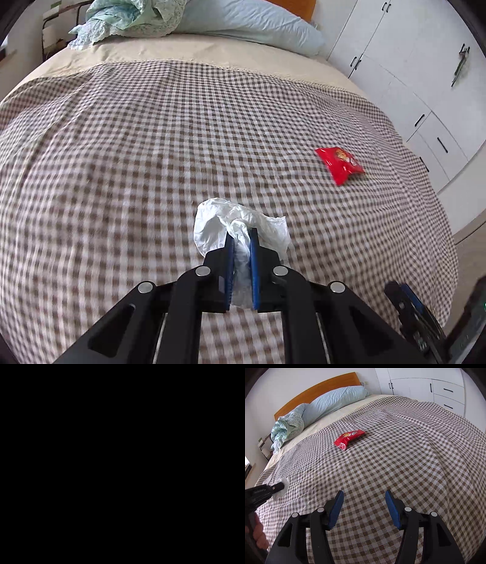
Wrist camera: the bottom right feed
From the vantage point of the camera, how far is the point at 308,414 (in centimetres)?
77.2

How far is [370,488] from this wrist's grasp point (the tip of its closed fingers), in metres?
0.029

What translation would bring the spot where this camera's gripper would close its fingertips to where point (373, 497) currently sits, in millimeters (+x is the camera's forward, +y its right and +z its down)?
(14, 13, 11)

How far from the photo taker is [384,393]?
142.0 cm

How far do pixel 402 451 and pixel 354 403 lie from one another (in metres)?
0.938

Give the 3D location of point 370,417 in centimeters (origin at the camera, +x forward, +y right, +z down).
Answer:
(38.5, 2.5, -23.5)

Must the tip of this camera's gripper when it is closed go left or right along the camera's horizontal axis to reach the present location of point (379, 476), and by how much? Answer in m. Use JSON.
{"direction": "right", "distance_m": 0.025}

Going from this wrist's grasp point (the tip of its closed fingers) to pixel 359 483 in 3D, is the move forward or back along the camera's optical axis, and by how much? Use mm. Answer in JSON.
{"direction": "forward", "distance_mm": 40}

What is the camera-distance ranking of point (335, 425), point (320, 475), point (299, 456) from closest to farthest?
point (320, 475)
point (299, 456)
point (335, 425)

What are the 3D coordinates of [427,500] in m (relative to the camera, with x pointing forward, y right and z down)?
(0.108, 0.094, 0.048)

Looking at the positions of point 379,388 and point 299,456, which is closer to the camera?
point 299,456

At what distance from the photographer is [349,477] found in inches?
7.36

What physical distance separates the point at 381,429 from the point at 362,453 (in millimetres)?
124

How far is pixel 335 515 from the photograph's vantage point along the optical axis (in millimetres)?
81

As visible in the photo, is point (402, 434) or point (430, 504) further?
point (402, 434)

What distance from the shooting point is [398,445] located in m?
0.209

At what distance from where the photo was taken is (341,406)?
0.863m

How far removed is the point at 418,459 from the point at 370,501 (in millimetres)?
126

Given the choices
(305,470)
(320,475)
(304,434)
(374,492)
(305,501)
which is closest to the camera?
(374,492)

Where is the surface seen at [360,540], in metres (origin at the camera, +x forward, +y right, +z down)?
(0.097, -0.006, 0.098)

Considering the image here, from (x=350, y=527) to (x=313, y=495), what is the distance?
0.391 feet

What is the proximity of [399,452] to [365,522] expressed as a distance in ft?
0.512

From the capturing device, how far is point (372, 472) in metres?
0.177

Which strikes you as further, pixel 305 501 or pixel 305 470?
pixel 305 470

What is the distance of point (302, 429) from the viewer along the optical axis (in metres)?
0.755

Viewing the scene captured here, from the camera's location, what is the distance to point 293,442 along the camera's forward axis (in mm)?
586

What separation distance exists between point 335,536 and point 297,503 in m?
0.142
